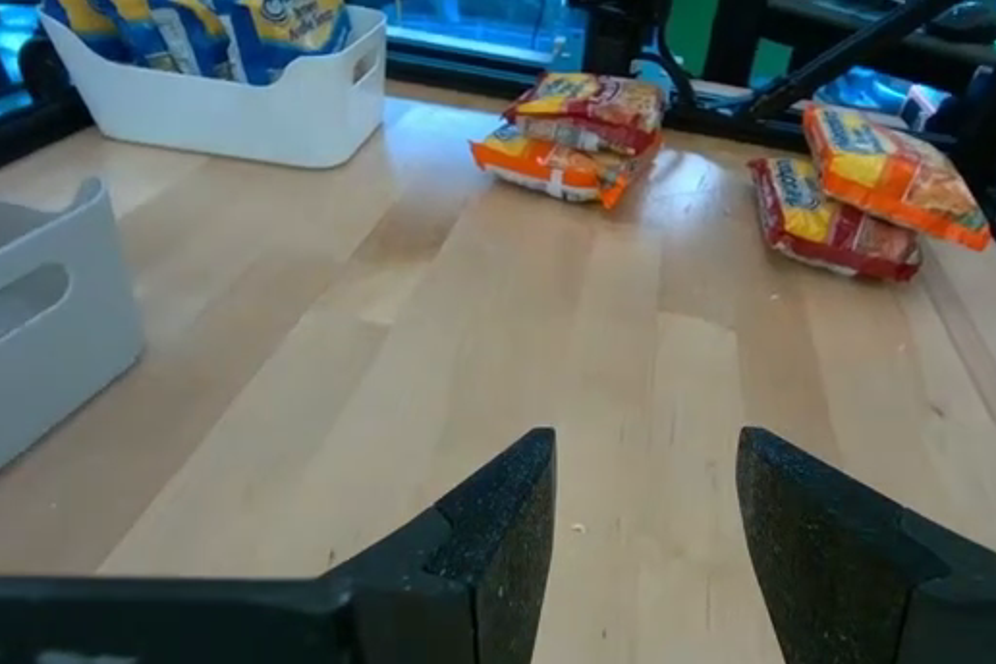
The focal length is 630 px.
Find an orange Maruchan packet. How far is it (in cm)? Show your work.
Pixel: (886, 172)
Edges: (807, 139), (979, 210)
Span in pixels = √((979 − 807)² + (210 − 139)²) = 186 px
True span ≈ 12.0 cm
Distance from the camera = focal length × true span / span in pixels = 630 × 12.0 / 186 = 40.6 cm
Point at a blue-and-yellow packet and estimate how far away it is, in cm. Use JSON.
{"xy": [286, 24], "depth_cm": 41.2}
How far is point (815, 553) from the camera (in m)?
0.08
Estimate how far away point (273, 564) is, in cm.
22.2
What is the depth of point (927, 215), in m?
0.40
